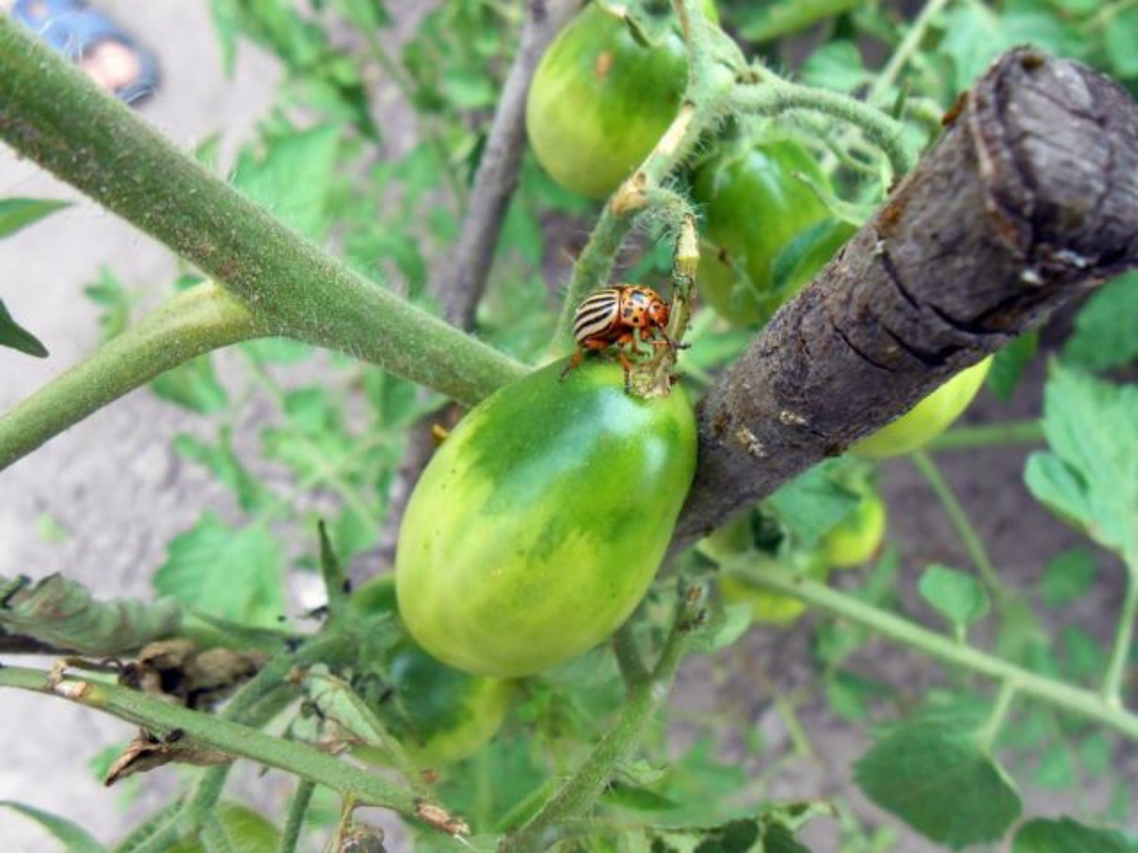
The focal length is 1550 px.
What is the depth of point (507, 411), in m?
0.182
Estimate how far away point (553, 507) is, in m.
0.177
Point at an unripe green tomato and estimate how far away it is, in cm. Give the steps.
Position in the image: (541, 519)
Edges: (431, 651), (673, 391)
Size in the image = √((673 - 431)² + (651 - 391)²) = 355 px
True size ≈ 4.1 cm
Depth = focal length × true size / size in the image = 1550 × 4.1 / 355 = 17.9 cm
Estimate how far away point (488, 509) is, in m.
0.179
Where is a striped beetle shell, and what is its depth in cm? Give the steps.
Position in the image: (617, 313)
Edges: (573, 326), (665, 302)
Size in the image = √((665 - 573)² + (326 - 302)²) = 95 px
True size ≈ 1.1 cm
Depth = focal length × true size / size in the image = 1550 × 1.1 / 95 = 17.9 cm
